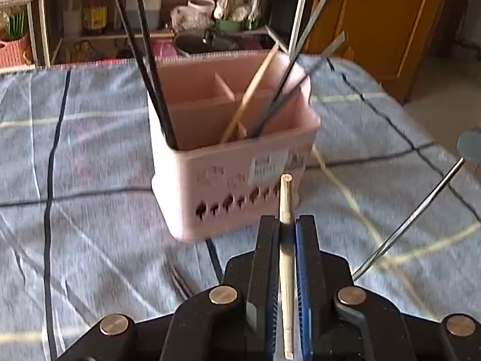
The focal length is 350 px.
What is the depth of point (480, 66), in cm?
335.3
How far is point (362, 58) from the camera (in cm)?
180.6
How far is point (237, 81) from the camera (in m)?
0.358
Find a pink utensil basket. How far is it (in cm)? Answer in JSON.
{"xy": [208, 187], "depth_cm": 30.0}
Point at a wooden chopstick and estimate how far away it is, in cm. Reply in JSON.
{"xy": [257, 81], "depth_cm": 31.7}
